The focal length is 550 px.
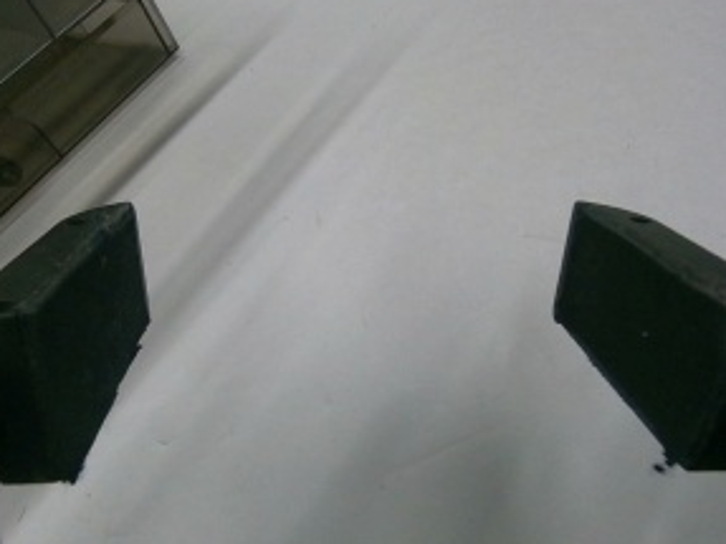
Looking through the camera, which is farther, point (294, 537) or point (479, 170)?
point (479, 170)

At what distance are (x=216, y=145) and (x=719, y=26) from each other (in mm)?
177

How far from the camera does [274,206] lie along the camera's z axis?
0.603ft

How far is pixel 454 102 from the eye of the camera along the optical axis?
0.193 metres

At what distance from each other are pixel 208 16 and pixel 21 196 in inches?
5.29

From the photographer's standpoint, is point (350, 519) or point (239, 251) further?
point (239, 251)

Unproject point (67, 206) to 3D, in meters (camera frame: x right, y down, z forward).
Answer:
(-0.119, -0.026, 0.212)

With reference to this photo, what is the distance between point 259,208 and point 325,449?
0.088m

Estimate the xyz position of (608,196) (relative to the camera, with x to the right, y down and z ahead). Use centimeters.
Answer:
(6.7, -2.1, 15.5)

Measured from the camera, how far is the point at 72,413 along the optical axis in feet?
0.242

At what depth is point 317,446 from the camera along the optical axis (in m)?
0.131

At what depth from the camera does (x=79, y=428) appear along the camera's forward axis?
2.99 inches

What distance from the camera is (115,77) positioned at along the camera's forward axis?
0.241 meters

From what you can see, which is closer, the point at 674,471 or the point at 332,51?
the point at 674,471

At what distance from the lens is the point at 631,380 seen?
89 millimetres

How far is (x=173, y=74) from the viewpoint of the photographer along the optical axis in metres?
0.253

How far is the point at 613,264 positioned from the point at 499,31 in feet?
0.490

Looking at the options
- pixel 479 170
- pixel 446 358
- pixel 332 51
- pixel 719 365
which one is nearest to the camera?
pixel 719 365

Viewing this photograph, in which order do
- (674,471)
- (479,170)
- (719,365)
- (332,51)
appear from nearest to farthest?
(719,365)
(674,471)
(479,170)
(332,51)

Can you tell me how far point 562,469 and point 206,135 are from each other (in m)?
0.174

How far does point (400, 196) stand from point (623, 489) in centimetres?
9.9

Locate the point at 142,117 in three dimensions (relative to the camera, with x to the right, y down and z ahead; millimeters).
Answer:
(-98, -69, 238)

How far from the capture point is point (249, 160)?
20.2 centimetres
